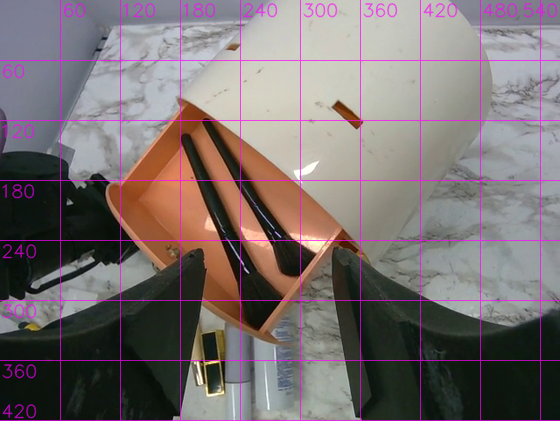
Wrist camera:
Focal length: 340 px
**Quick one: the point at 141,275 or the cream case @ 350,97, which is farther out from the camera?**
The point at 141,275 lies farther out.

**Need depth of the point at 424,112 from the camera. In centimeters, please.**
I'd estimate 23.4 centimeters.

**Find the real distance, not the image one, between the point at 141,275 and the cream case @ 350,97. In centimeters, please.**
roughly 42.3 centimeters

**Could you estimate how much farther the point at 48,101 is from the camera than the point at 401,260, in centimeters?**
Roughly 26.9 centimeters farther from the camera.

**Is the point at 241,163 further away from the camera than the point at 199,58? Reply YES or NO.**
NO.

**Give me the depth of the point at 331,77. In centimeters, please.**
Roughly 22.7 centimeters.

